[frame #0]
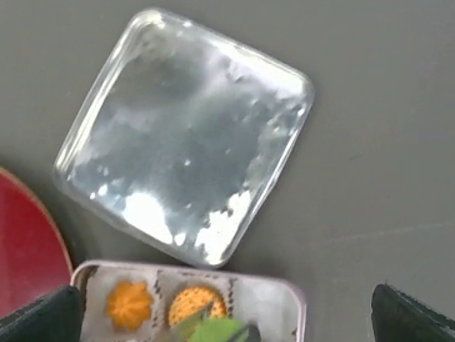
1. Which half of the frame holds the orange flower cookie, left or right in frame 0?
left
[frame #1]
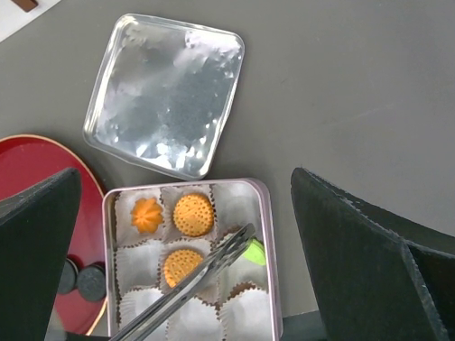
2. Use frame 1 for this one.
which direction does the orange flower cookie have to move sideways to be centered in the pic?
right
